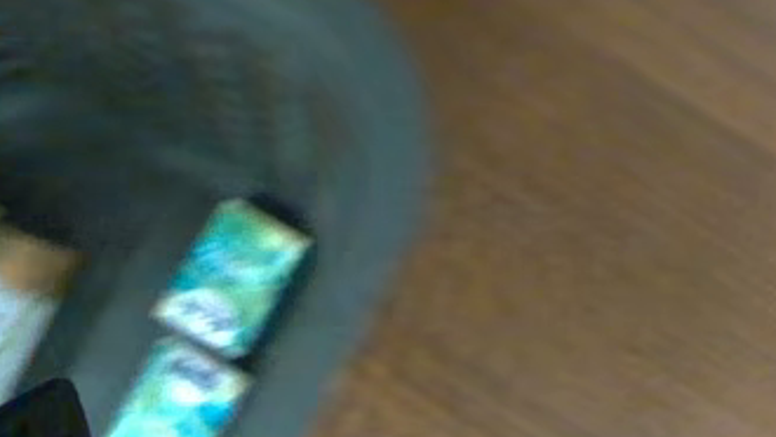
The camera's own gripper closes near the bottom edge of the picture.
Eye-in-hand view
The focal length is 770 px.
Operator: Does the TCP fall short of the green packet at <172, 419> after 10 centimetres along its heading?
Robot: Yes
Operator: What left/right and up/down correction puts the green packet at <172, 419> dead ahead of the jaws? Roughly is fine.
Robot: 16 centimetres left, 24 centimetres down
